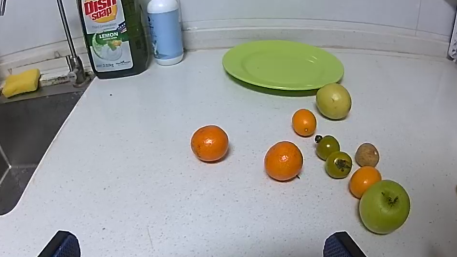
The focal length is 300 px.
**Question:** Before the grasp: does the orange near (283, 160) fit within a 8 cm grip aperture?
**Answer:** yes

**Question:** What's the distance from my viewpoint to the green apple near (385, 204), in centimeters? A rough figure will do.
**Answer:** 22 cm

